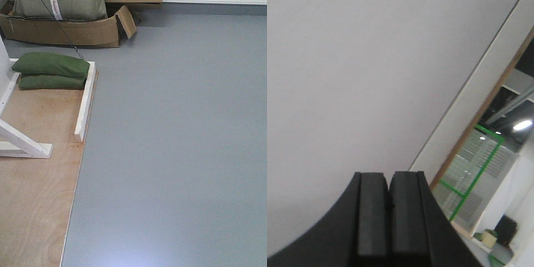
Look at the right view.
The actual distance between pixel (351, 196) and pixel (372, 236) is close to 19 mm.
Pixel (399, 219) lies at roughly 82 mm from the camera.
In camera coordinates, pixel (351, 196) has a depth of 92 mm.
The distance between the lens and pixel (379, 227) is 80 mm.
The nearer to the camera, of pixel (403, 190) and pixel (511, 51), is pixel (403, 190).
From the lens, pixel (372, 236) is about 77 mm away.
Pixel (394, 257) appears at a camera distance of 74 mm.
